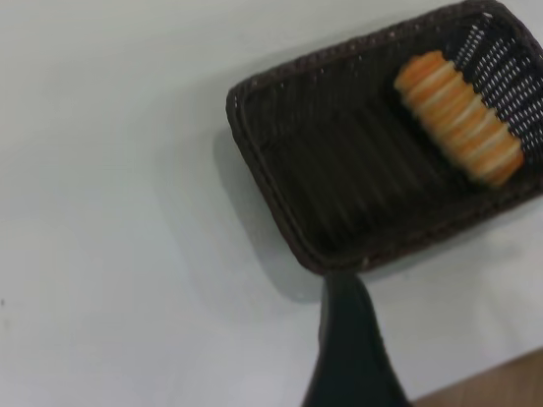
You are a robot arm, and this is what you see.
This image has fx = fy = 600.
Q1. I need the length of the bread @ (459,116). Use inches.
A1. 5.7

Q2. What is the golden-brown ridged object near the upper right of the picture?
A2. It looks like bread

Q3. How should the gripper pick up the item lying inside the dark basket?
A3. Gently, without squashing it

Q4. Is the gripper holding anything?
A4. It doesn't seem to be holding anything, though its dark finger is close to the container's lower corner.

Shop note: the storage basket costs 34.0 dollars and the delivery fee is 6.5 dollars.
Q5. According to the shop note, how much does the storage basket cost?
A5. 34.0 dollars

